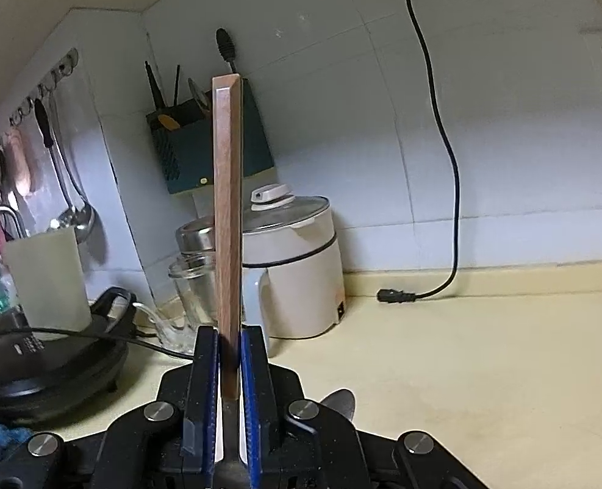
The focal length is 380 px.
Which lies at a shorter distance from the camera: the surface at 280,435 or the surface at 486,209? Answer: surface at 280,435
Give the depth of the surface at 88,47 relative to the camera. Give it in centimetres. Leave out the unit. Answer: 56.9
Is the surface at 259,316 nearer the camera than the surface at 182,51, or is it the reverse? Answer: surface at 259,316
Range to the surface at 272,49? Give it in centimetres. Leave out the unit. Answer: 58.4
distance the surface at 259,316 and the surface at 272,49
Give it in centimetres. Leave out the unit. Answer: 44.2
